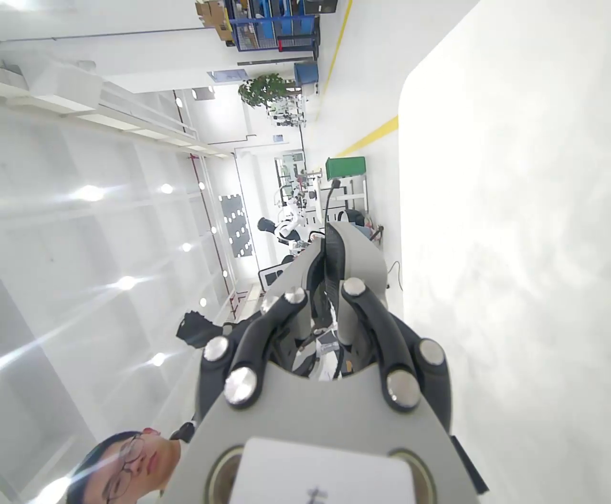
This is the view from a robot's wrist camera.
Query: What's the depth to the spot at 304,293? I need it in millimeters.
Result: 86 millimeters from the camera.
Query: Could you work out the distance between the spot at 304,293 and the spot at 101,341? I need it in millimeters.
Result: ~5336 millimeters
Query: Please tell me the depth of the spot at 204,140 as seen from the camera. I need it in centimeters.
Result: It's roughly 654.8 centimeters from the lens.
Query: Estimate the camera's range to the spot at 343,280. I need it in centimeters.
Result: The camera is 8.9 centimeters from the spot at 343,280.
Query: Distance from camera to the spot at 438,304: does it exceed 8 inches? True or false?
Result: True
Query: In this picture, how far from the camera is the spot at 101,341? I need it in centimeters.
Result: Maybe 353.9 centimeters.
